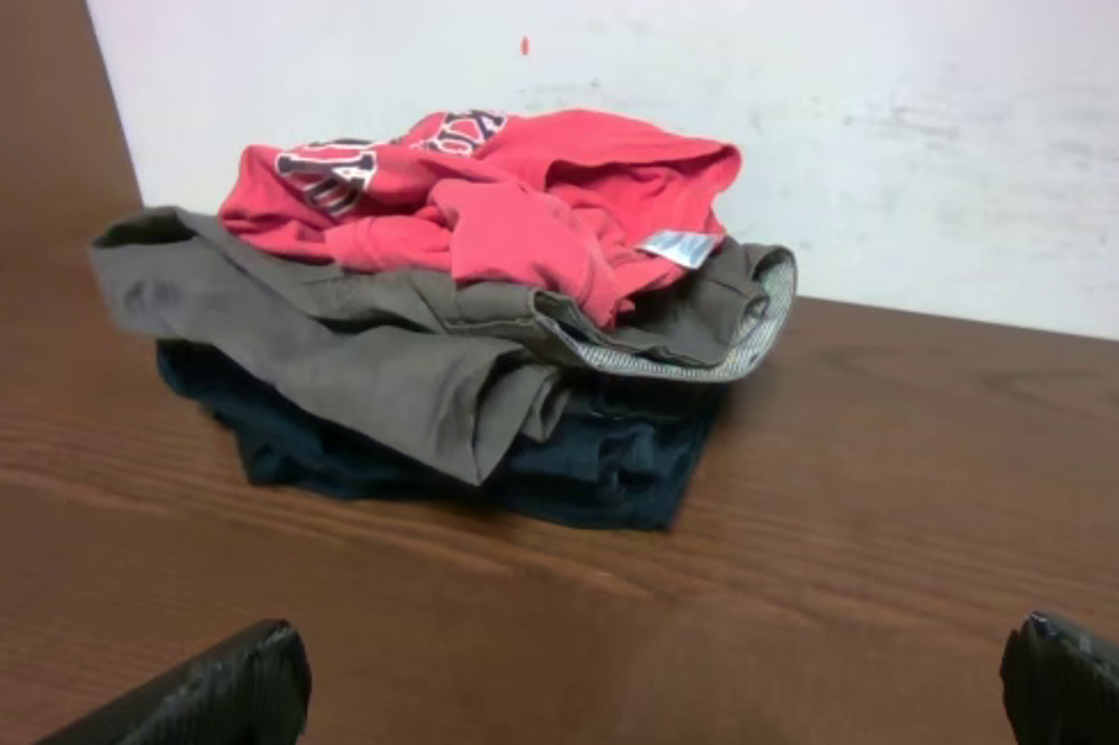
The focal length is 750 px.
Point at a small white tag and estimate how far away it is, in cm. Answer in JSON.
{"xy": [682, 246], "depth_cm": 38.0}
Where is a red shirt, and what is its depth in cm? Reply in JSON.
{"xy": [498, 198], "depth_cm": 28.3}
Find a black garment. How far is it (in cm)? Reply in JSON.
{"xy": [599, 480], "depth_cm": 33.0}
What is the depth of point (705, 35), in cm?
52.7
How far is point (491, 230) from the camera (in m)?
0.274
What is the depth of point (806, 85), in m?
0.534
